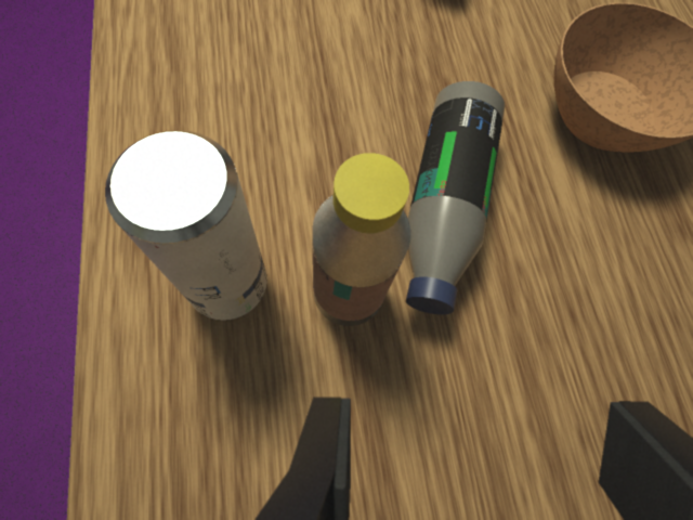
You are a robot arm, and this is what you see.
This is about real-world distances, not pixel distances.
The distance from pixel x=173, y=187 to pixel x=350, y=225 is 72 millimetres.
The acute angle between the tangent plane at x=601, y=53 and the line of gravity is 32 deg.
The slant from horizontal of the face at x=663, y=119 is 54 deg.
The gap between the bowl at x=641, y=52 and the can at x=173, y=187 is 242 millimetres.
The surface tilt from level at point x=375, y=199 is 0 deg.
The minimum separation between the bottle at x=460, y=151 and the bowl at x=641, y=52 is 43 millimetres.
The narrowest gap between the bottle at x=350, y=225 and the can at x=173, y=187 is 31 millimetres.
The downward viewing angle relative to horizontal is 69 deg.
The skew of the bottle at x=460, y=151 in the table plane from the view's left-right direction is 75 deg.
